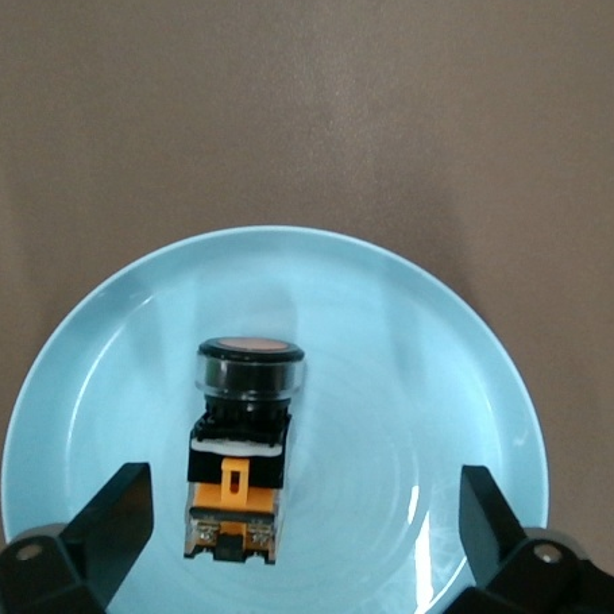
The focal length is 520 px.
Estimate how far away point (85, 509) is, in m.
0.12
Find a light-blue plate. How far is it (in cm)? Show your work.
Location: (413, 394)
Opposite edges: (11, 420), (536, 420)
Size in pixels = 536 - 11 = 525 px
Physical size ≈ 17.8 cm
Depth = focal length · physical size / size in pixels = 520 · 17.8 / 525 = 17.6 cm
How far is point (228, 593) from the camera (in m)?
0.20
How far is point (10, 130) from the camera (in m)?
0.19
